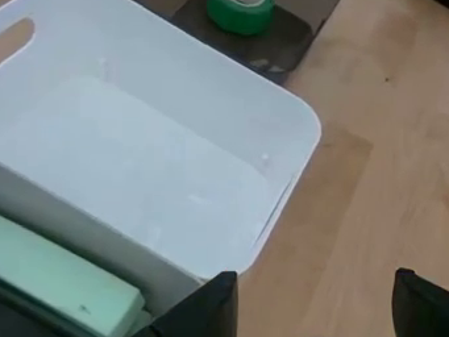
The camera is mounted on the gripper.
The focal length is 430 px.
(1) Suppose the photo fades out column by column, beginning on the left. Is the white bin @ column 152, row 134 gone before the middle of the picture?
Solution: yes
(2) If someone blew on the white bin @ column 152, row 134 from the side facing the middle of the photo, which way would it drift in the image, right or left?
Solution: left
